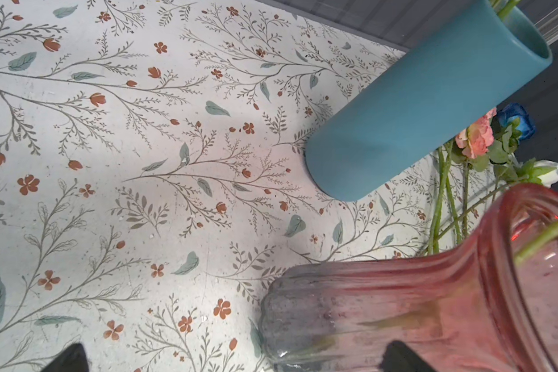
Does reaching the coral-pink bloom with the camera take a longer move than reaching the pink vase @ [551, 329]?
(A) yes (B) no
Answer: (A) yes
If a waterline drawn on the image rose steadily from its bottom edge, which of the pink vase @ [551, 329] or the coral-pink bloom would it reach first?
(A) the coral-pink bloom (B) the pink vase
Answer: (B) the pink vase
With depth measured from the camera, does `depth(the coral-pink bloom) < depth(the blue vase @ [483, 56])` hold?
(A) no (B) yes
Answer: (A) no
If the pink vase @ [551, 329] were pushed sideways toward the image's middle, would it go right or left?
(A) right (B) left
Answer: (B) left
